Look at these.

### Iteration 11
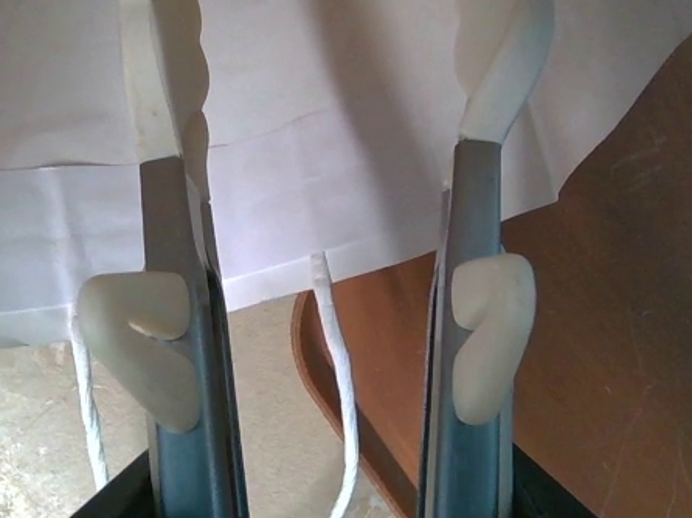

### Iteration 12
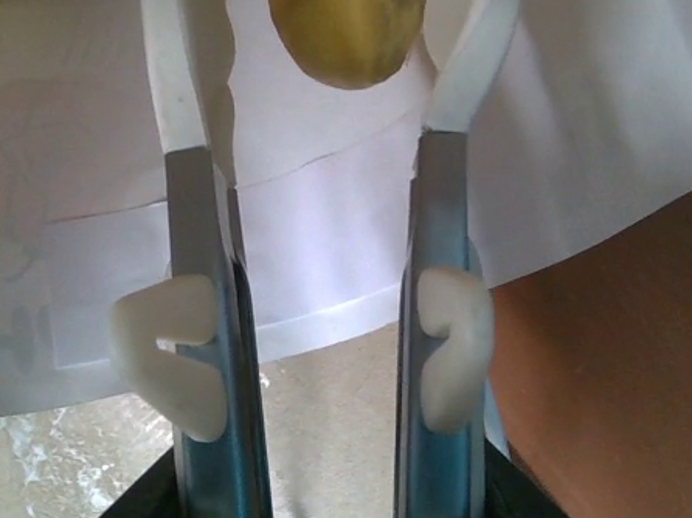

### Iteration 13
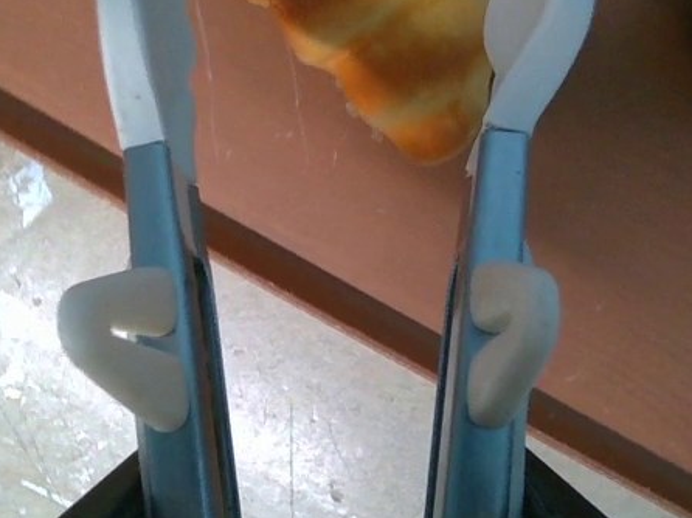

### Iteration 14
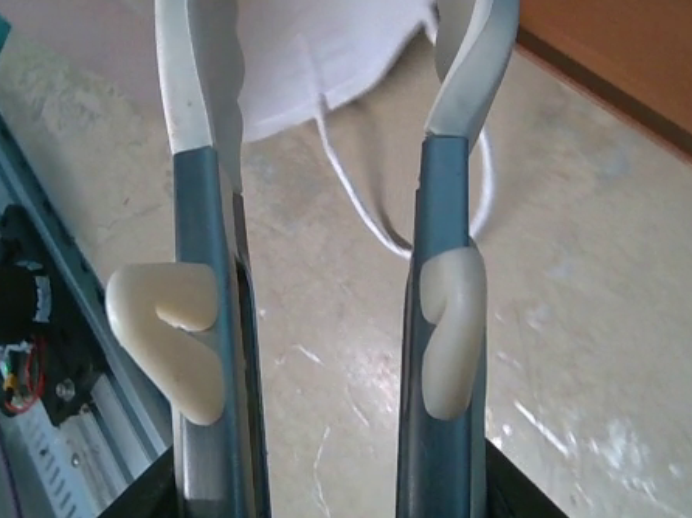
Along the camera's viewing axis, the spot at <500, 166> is 0.26 m out.
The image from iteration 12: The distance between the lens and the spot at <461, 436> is 0.07 m.
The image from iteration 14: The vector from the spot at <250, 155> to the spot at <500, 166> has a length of 0.15 m.
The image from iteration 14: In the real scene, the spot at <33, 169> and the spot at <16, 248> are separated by 0.07 m, point to point.
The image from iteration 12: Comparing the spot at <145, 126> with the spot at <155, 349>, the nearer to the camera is the spot at <155, 349>.
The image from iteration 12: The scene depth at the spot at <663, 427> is 0.17 m.
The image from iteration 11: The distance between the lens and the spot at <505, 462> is 0.07 m.
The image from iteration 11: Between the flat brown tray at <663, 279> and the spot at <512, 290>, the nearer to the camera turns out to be the spot at <512, 290>.
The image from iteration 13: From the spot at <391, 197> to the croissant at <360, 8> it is 0.05 m.
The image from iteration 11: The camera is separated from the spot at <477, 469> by 0.07 m.
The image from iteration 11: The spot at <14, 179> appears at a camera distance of 0.20 m.
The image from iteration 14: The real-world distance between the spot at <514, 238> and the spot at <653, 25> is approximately 0.09 m.
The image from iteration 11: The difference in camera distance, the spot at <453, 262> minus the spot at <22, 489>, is -0.11 m.
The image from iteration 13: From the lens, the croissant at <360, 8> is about 0.14 m away.
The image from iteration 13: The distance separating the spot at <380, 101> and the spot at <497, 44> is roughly 0.05 m.
